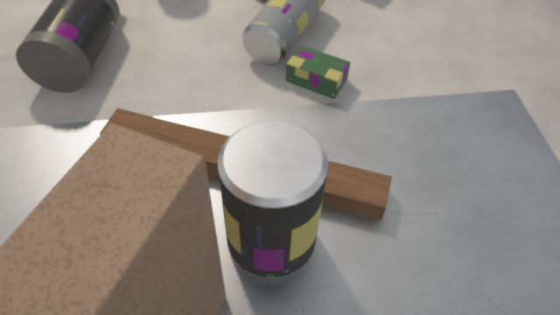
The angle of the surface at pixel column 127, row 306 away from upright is 0°.
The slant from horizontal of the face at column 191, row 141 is 0°.
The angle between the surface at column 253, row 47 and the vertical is 0°.
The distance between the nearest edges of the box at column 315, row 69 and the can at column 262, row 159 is 0.145 meters.
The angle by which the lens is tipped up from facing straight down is 39°.
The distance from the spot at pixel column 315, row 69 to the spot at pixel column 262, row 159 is 0.214 meters.
